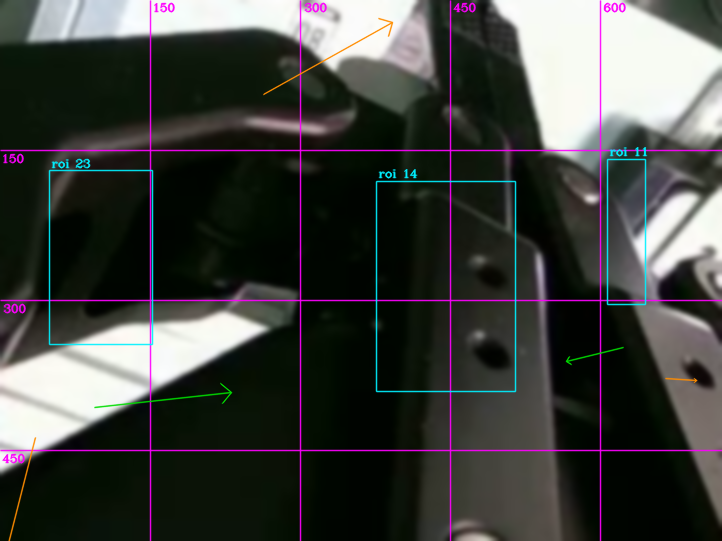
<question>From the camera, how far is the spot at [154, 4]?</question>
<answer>Looks like 0.209 metres.</answer>
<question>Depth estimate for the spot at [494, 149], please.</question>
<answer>Roughly 0.121 metres from the viewpoint.</answer>
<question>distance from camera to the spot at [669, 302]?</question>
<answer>The camera is 0.120 metres from the spot at [669, 302].</answer>
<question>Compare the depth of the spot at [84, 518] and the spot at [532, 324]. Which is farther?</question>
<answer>The spot at [532, 324] is more distant.</answer>
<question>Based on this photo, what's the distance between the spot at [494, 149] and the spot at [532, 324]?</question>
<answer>Estimated: 0.035 metres.</answer>
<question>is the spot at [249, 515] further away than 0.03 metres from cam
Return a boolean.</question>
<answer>True</answer>
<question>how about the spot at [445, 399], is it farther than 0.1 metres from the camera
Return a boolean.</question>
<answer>False</answer>
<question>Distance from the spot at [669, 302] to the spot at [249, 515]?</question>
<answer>I get 0.064 metres.</answer>
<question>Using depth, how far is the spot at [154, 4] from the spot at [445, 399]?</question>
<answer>I'd say 0.153 metres.</answer>
